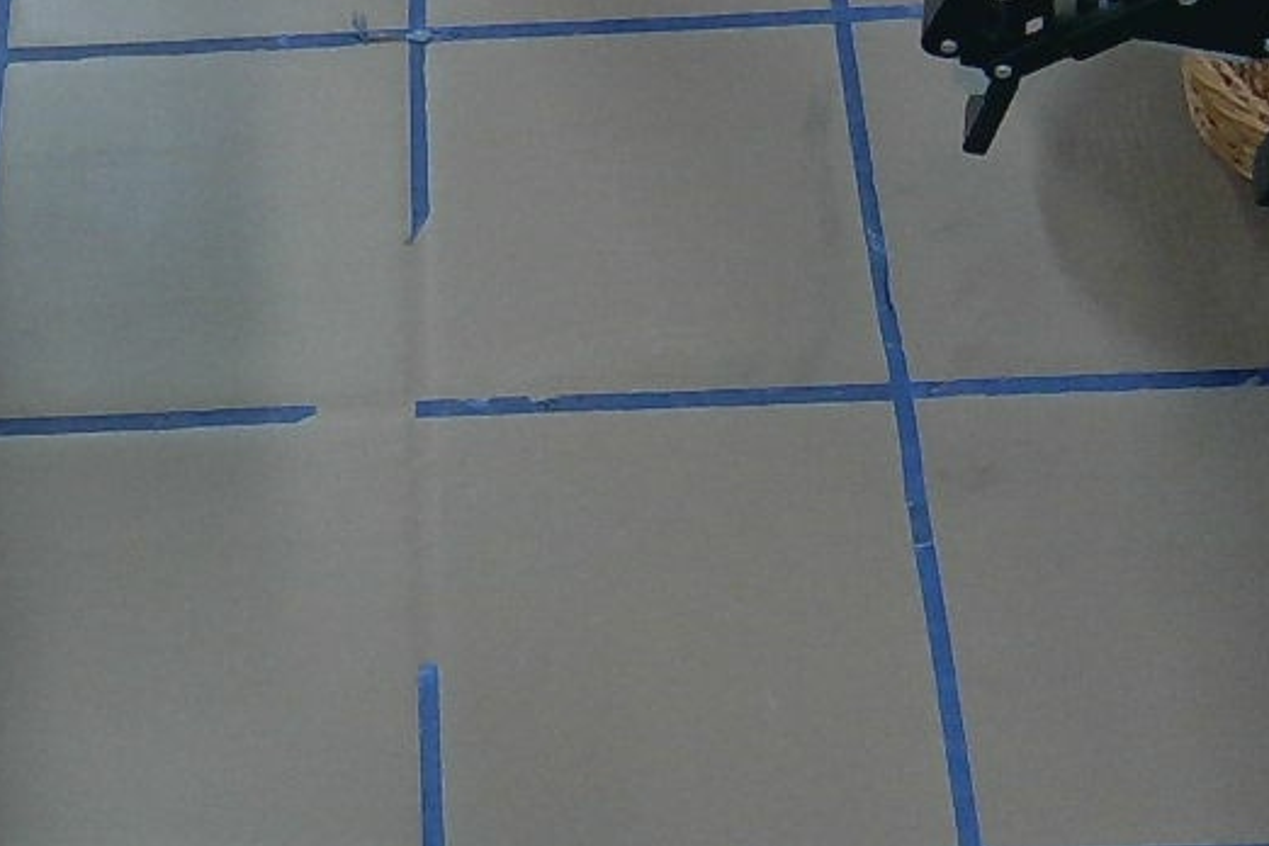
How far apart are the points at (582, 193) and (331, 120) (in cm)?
14.8
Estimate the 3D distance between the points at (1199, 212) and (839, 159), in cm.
19.0
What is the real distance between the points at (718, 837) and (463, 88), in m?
0.434
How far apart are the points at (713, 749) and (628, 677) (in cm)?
5.3
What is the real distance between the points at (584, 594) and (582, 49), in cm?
33.0
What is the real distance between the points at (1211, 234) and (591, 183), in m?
0.329
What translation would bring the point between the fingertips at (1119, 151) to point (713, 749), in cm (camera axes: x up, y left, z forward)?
-24.0, 8.4, 25.0
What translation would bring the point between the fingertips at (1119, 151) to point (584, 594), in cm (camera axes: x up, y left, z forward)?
-17.0, 14.0, 28.6
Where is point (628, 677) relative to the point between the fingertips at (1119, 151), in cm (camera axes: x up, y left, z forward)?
-20.9, 12.1, 27.0
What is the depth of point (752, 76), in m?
0.954
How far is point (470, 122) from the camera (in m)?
0.954
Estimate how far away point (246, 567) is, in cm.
85.3
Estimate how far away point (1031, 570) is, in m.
0.832
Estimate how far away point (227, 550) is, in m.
0.858
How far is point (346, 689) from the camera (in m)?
0.825
